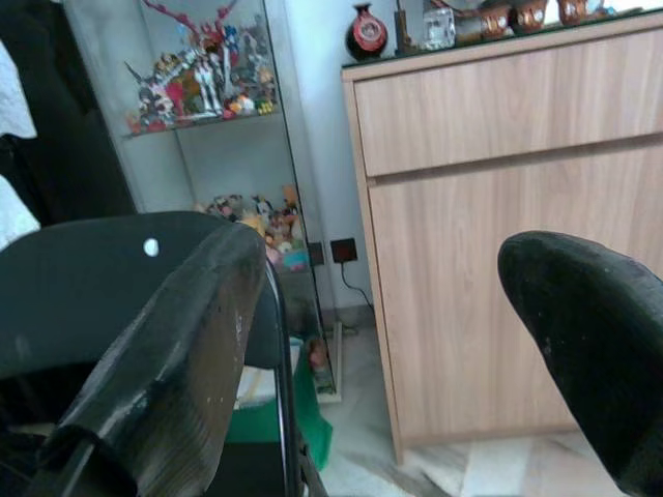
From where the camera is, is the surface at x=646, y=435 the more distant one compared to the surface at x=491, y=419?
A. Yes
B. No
B
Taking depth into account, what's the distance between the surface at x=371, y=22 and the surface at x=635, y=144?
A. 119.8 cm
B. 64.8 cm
B
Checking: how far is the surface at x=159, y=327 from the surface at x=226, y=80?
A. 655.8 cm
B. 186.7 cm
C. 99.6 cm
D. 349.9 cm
C
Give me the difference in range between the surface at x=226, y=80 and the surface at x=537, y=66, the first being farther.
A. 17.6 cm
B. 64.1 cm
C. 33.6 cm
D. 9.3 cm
C
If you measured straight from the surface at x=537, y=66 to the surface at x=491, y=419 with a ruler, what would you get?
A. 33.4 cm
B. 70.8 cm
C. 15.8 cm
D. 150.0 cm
B
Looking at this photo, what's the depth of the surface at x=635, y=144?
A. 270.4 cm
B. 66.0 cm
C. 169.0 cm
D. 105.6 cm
B
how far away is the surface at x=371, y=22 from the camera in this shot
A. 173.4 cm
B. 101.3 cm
B
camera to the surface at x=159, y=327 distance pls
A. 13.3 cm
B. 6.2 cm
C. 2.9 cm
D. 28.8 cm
B
